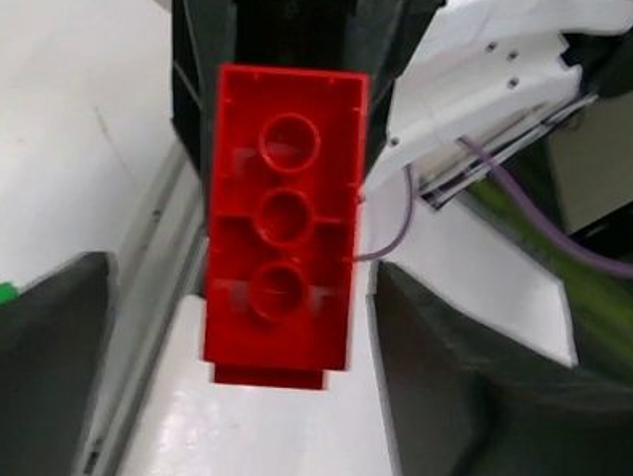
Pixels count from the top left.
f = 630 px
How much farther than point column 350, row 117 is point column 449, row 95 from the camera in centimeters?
36.5

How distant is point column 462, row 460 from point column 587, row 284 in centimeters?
376.7

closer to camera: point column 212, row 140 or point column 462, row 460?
point column 462, row 460

